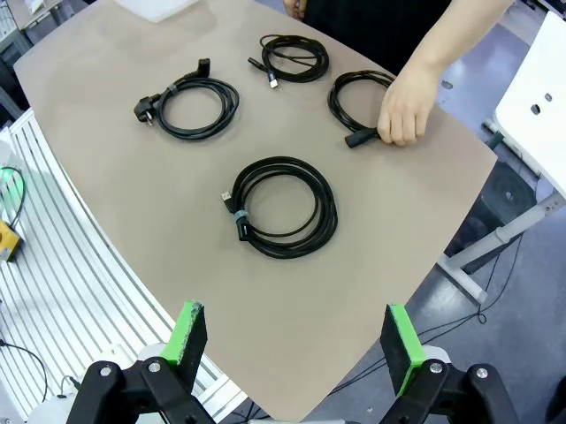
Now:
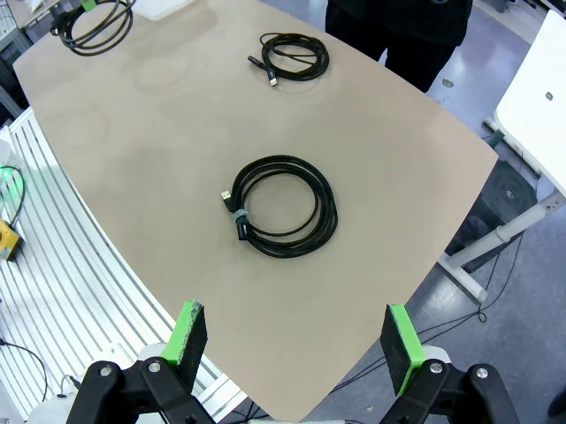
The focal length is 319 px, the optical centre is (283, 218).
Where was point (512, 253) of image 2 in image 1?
[512, 254]
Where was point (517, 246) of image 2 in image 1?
[517, 247]
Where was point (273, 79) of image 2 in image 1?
[273, 81]
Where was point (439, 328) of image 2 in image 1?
[439, 329]
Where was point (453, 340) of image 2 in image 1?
[452, 341]
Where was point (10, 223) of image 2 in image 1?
[10, 224]
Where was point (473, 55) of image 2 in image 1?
[472, 56]
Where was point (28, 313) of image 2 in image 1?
[28, 314]
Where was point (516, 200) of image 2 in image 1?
[515, 201]
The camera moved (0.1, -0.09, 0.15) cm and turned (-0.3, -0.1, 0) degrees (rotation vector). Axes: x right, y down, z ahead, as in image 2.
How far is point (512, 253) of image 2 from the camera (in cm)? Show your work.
Same point in image 1: (512, 254)
Lens distortion: too large to triangulate
Depth by eye ~ 134.2 cm
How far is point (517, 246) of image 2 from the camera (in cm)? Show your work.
Same point in image 1: (517, 247)
Lens distortion: too large to triangulate
Depth by eye ~ 135.2 cm
